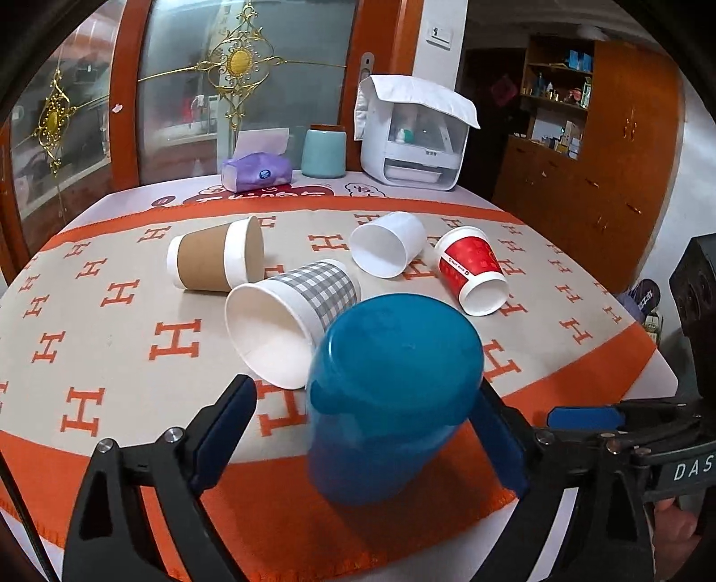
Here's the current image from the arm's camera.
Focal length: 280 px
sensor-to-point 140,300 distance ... 21.8 centimeters.
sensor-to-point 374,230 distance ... 27.8 centimeters.
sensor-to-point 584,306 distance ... 32.8 centimeters.
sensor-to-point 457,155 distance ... 62.8 centimeters.
